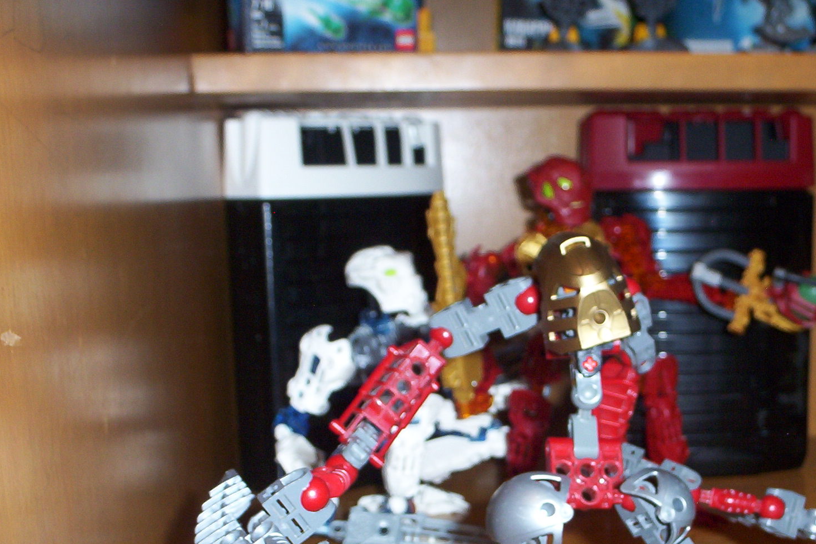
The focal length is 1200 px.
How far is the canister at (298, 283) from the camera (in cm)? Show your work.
Endpoints: (264, 110), (264, 485)
True size ≈ 23.9 cm
Size in pixels = 485 − 110 = 375 px
Distance = focal length × true size / size in pixels = 1200 × 23.9 / 375 = 76.5 cm
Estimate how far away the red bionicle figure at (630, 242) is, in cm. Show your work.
Endpoints: (540, 161), (538, 464)
True size ≈ 18.5 cm
Size in pixels = √((540 − 538)² + (464 − 161)²) = 303 px
Distance = focal length × true size / size in pixels = 1200 × 18.5 / 303 = 73.3 cm
